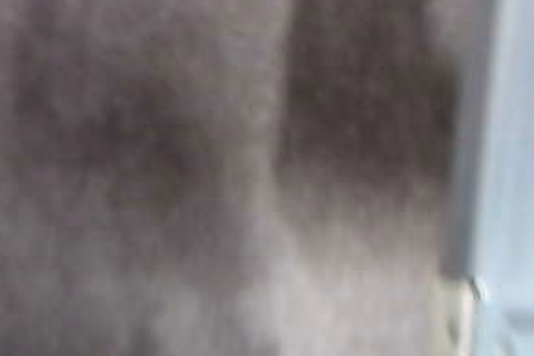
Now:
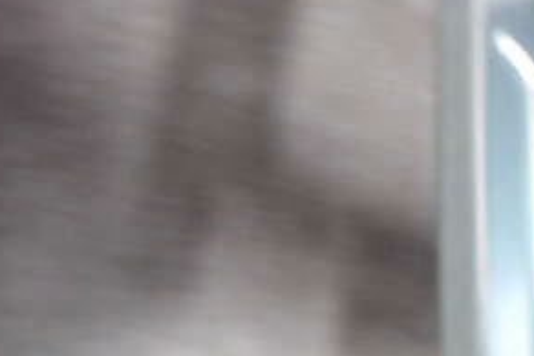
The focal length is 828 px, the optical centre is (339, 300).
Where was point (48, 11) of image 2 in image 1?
out of view
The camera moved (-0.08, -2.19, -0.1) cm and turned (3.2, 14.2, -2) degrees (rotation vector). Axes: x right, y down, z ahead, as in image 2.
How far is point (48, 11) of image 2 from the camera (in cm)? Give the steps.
In image 1: out of view, so can't triangulate
Depth ≈ 12.3 cm
